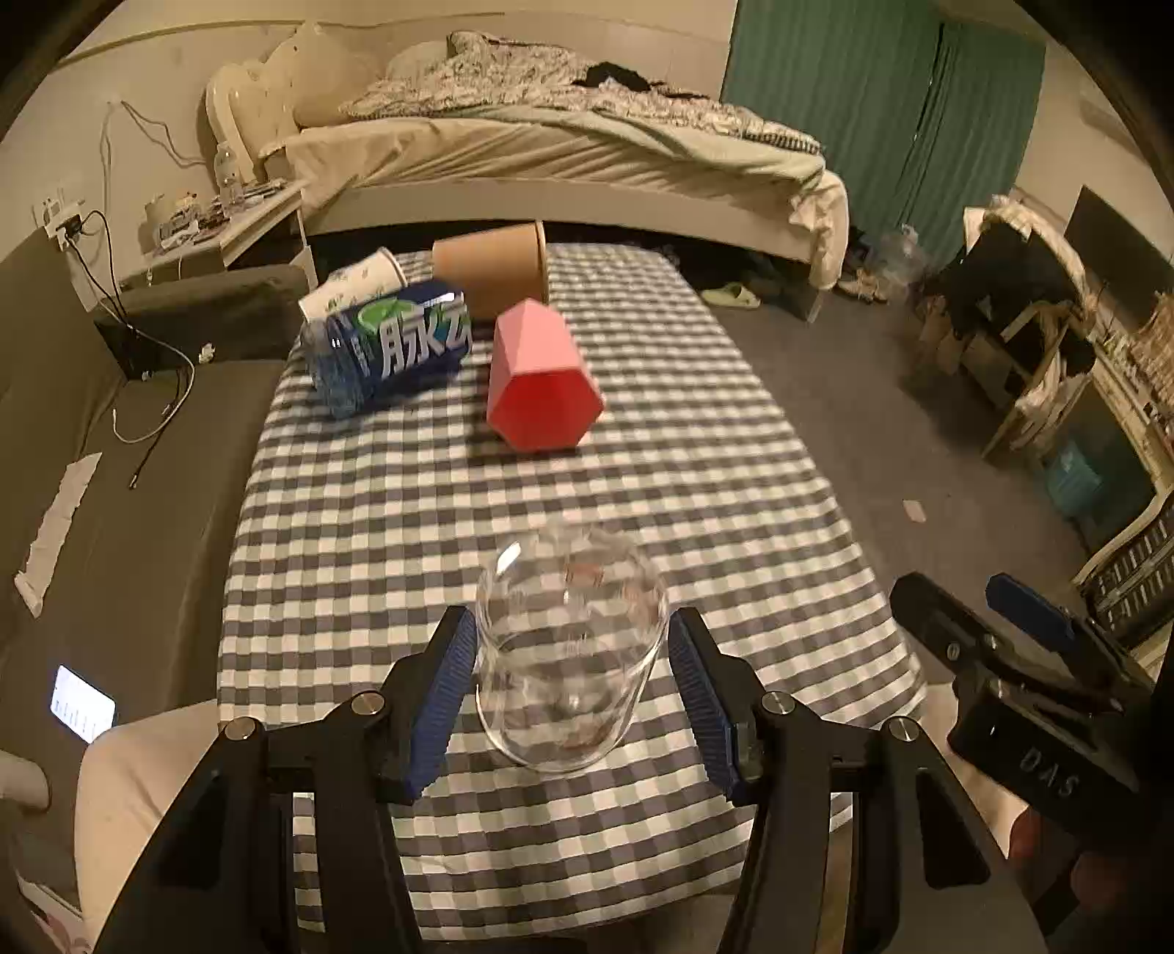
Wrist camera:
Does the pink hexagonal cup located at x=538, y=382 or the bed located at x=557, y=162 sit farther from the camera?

bed

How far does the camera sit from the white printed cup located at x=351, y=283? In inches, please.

11.1

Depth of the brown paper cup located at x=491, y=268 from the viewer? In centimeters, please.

30.0

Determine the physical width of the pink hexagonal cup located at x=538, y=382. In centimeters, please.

6.0

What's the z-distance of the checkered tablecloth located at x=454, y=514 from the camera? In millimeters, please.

247

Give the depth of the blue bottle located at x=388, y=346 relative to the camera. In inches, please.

10.0

